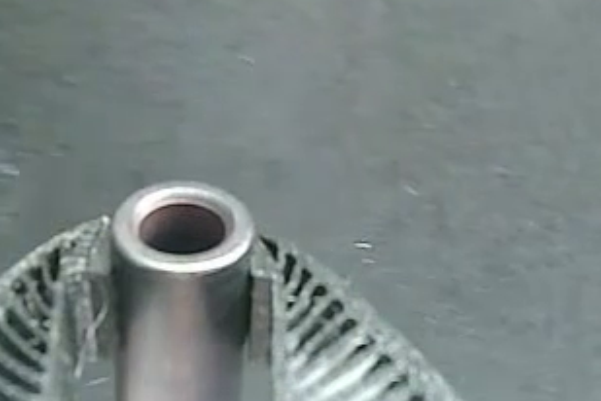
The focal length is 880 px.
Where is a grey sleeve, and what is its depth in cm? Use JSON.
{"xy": [181, 324], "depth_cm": 11.7}
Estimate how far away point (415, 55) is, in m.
0.245
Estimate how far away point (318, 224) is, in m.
0.229
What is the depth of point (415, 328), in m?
0.232
